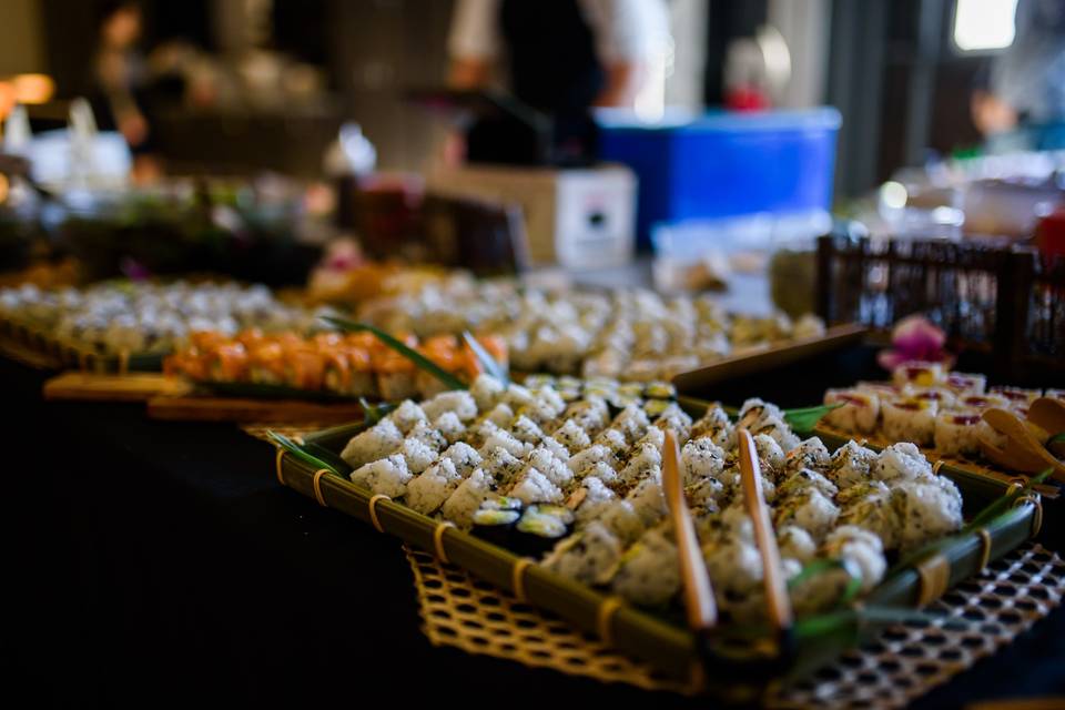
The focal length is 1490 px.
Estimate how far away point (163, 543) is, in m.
1.30
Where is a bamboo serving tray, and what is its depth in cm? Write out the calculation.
Position in the image: (626, 618)
Edge pixels: (276, 474), (1031, 535)
Size in pixels = √((1031 - 276)² + (535 - 474)²) = 757 px
Actual size ≈ 51.2 cm
Depth = focal length × actual size / size in pixels = 1490 × 51.2 / 757 = 100.8 cm
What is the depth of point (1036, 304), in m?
1.47
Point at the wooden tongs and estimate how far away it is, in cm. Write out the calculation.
Position in the image: (700, 578)
Edge pixels: (669, 429), (753, 676)
Size in pixels = √((753 - 669)² + (676 - 429)²) = 261 px
Actual size ≈ 16.1 cm
Depth = focal length × actual size / size in pixels = 1490 × 16.1 / 261 = 91.9 cm
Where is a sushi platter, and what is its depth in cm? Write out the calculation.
Position in the image: (615, 530)
Edge pixels: (282, 464), (1036, 530)
Size in pixels = √((1036 - 282)² + (530 - 464)²) = 757 px
Actual size ≈ 54.5 cm
Depth = focal length × actual size / size in pixels = 1490 × 54.5 / 757 = 107.3 cm
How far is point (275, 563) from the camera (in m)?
1.10
